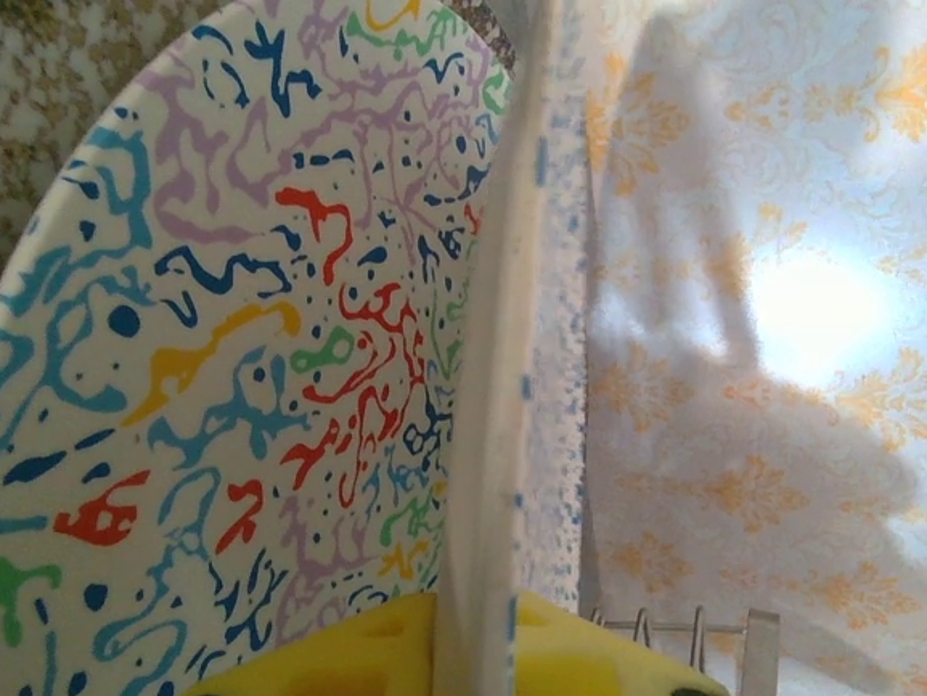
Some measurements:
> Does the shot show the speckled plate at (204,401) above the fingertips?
yes
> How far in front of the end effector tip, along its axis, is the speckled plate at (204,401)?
~2.6 cm
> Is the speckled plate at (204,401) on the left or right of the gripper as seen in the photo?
left
